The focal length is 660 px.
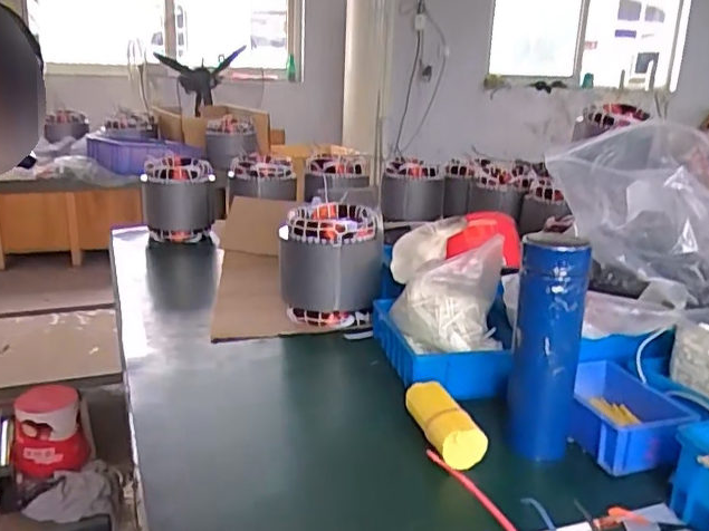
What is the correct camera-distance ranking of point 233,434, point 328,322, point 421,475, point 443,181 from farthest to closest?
point 443,181
point 328,322
point 233,434
point 421,475

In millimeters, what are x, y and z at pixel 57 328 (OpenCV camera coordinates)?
(-1152, 245, 2533)

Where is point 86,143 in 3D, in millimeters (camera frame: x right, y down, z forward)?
(-814, -371, 1985)

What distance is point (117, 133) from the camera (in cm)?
198.7

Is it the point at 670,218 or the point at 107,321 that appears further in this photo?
the point at 107,321

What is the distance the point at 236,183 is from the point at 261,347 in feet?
2.25

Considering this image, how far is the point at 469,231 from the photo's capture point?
0.99 metres

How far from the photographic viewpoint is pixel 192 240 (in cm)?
144.8

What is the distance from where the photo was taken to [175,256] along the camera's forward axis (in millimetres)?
1446

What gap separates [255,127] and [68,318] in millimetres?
1163

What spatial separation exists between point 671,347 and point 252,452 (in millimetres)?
487

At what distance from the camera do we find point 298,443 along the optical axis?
0.71m

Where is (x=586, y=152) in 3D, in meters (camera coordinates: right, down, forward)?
(0.302, -0.148, 0.874)

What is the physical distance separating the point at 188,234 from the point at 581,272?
3.293 ft

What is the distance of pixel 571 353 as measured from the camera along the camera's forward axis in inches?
25.42

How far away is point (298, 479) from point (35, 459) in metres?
0.80

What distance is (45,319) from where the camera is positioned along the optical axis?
8.448ft

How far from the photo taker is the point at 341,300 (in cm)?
105.4

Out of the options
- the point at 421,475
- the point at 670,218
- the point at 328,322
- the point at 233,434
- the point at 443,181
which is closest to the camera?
the point at 421,475

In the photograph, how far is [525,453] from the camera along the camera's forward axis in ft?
2.22

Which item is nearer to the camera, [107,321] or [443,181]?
[443,181]

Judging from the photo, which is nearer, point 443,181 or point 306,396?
point 306,396

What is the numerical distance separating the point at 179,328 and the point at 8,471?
1.566 feet
